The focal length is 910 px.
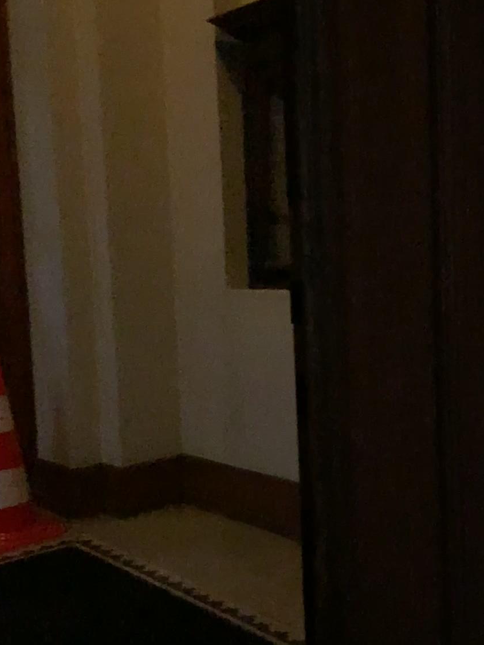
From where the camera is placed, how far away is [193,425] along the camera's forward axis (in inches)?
162

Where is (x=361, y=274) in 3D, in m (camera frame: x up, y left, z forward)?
(0.05, -0.12, 0.90)

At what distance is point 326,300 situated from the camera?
2.82 feet

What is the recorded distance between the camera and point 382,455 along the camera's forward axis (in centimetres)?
95

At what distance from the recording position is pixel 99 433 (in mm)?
3992

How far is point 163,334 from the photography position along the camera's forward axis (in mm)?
4022

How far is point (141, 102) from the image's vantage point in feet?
12.8

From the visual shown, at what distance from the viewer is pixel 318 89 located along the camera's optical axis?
85cm

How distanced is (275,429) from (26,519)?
1108mm

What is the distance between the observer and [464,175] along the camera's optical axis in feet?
3.31

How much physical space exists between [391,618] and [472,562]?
135 millimetres

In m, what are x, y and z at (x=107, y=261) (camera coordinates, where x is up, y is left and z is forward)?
(0.26, 0.58, 3.91)

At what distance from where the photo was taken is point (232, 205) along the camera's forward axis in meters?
3.78

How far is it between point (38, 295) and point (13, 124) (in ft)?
2.55

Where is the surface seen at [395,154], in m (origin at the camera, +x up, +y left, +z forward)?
(0.18, -0.16, 0.95)
